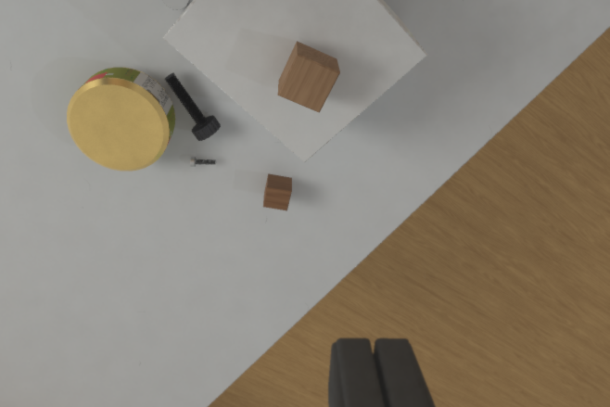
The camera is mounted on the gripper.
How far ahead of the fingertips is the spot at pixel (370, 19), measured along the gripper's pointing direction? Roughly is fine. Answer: about 25 cm
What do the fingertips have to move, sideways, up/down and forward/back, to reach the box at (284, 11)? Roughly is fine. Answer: left by 1 cm, then up by 3 cm, then forward by 25 cm
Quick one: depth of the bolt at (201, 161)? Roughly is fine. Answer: about 47 cm
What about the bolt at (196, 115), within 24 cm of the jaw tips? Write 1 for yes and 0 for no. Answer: 0
